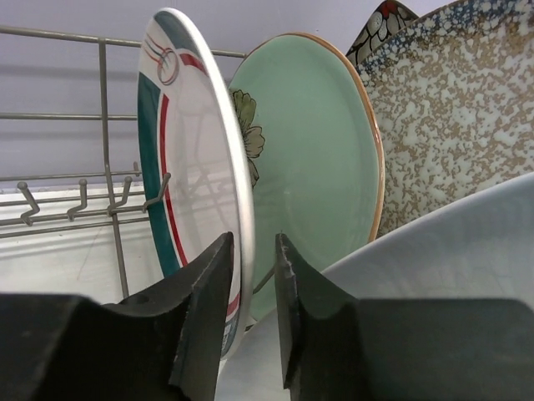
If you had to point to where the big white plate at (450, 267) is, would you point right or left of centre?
right
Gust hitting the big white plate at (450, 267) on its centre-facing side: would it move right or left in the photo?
right
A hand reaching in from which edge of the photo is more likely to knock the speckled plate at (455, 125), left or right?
right
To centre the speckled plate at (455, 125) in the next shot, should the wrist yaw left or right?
right
